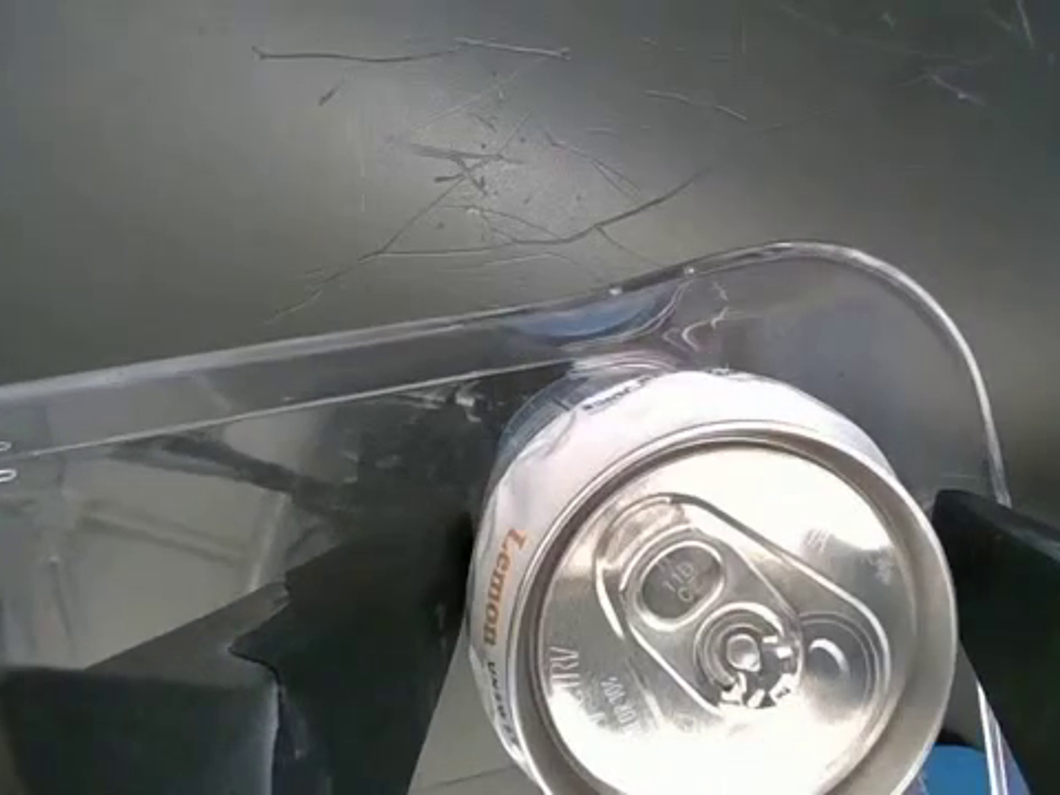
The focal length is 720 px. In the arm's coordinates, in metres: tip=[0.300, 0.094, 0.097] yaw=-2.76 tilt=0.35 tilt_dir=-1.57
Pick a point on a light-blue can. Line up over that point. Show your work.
Light-blue can: pixel (714, 608)
Spot straight below the gripper: (703, 522)
Error right in the picture ~ -0.005 m
Error up in the picture ~ -0.004 m
Picture right, in the arm's axes = (cos(yaw), sin(yaw)) = (cos(-2.76), sin(-2.76)) = (-0.928, -0.372)
Picture up, in the arm's axes = (-sin(yaw), cos(yaw)) = (0.372, -0.928)
Move = error right * picture right + error up * picture up = -0.005 * (-0.928, -0.372) + (-0.004) * (0.372, -0.928) = (0.003, 0.006) m
Target = tip + move = (0.300, 0.094) + (0.003, 0.006) = (0.303, 0.100) m
Distance to move = sqrt(0.003**2 + 0.006**2) = 0.007 m
Lined up before moving (within 0.02 m)? 0.007 < 0.02, so yes
